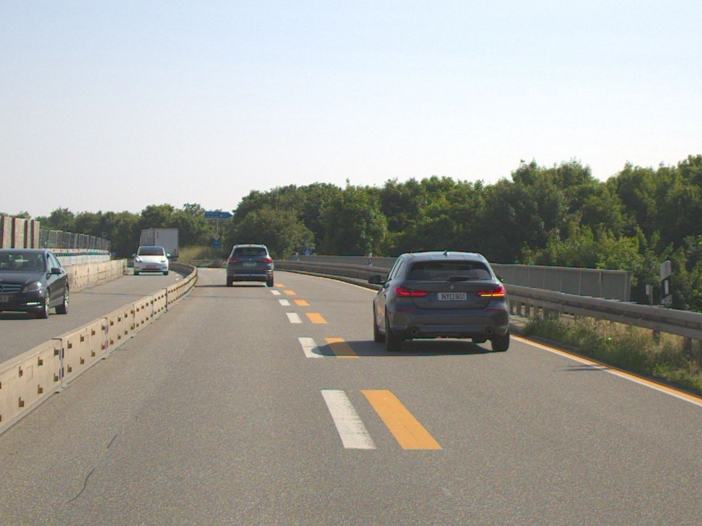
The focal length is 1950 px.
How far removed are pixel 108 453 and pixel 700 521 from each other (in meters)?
5.02

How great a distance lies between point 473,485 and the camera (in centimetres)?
1274

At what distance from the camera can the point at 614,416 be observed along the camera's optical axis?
17758mm

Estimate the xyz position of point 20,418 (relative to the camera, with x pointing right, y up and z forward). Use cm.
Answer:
(-254, -118, 1490)

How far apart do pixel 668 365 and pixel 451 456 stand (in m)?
10.4

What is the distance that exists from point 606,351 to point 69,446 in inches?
548

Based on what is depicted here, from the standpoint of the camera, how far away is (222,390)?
20.7 meters

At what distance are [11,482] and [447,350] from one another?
1637 centimetres

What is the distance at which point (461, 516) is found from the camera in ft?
37.2

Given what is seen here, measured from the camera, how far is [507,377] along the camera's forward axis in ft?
75.1

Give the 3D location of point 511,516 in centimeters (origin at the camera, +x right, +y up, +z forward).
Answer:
(93, -146, 1138)

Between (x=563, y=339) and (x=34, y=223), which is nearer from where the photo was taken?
(x=563, y=339)

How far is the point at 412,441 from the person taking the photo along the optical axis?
51.1 ft

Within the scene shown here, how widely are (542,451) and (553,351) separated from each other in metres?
13.4

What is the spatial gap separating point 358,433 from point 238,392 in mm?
4334

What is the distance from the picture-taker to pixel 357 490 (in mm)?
12560

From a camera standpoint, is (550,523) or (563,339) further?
(563,339)

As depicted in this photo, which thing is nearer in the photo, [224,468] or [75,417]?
[224,468]

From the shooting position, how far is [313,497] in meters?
12.0

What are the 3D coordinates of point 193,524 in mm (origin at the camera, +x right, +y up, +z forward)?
(-882, -1449, 10865)

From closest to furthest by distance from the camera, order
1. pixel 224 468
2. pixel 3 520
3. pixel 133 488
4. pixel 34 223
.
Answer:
pixel 3 520 < pixel 133 488 < pixel 224 468 < pixel 34 223

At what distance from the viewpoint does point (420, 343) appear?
27.5 meters

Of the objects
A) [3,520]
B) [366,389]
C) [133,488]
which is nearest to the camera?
[3,520]
